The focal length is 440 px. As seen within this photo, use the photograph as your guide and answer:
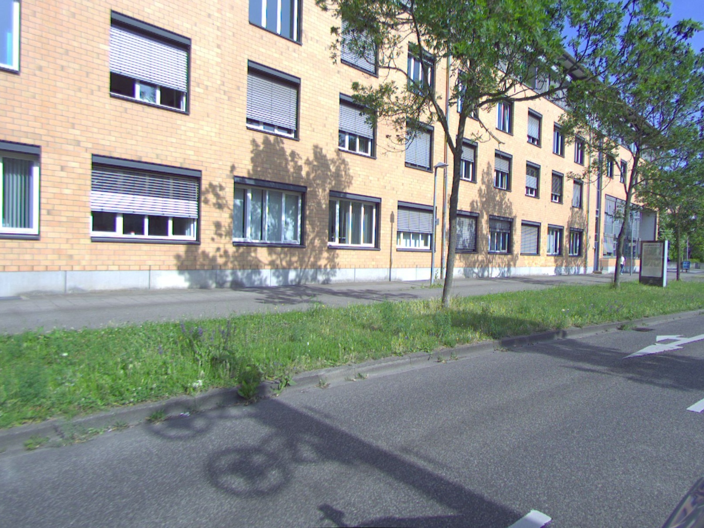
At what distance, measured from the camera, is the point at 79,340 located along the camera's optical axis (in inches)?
227

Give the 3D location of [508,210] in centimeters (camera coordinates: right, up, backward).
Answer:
(898, 295, -2474)

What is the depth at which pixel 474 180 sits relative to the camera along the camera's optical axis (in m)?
22.2

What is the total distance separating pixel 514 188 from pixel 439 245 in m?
7.83

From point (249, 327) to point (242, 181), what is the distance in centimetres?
763

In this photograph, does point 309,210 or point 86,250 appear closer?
point 86,250

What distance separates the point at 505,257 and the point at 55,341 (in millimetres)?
22833

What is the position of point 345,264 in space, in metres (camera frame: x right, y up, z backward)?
(-0.23, -0.01, -16.58)

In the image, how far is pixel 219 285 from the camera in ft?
43.1

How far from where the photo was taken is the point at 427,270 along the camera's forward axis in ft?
65.3

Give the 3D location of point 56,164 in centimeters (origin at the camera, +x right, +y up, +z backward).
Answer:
(-690, 225, -1041)

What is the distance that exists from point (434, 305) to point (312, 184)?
7251 mm

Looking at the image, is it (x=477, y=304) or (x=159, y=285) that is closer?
(x=477, y=304)

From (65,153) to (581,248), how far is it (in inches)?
1314

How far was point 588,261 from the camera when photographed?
33243 mm

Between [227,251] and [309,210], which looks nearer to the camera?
[227,251]

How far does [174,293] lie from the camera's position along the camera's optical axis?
1101 centimetres

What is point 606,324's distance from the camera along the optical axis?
9.66 meters

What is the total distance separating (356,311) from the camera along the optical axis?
9.06m

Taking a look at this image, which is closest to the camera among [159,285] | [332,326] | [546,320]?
[332,326]

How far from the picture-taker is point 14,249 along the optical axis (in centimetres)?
995

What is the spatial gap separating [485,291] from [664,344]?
7255mm

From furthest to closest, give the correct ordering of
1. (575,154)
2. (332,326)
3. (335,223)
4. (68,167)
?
(575,154)
(335,223)
(68,167)
(332,326)
